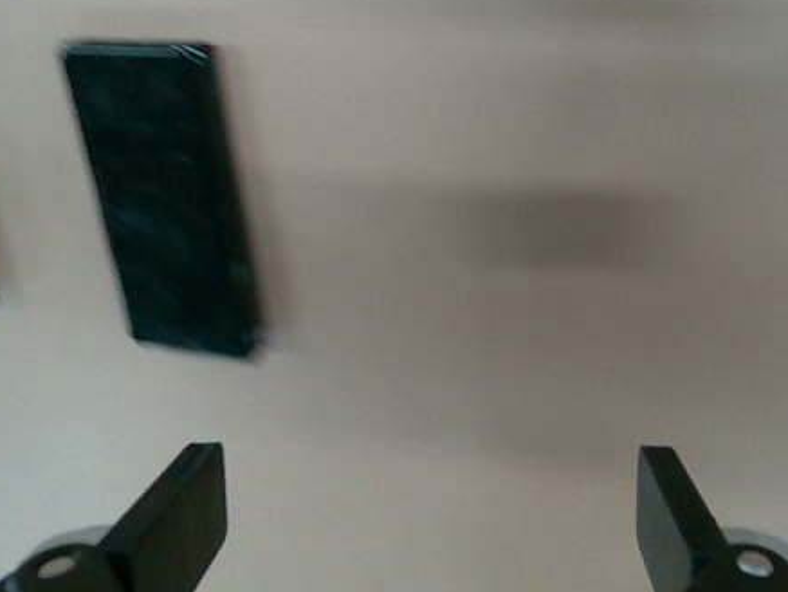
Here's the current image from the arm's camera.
> Bucketing x into two bins where bin 0 is the right half, which does the long slim black phone fall in, column 1 or column 0?
column 1
> Which vertical edge of the picture, right or left, is nearest to the long slim black phone?
left
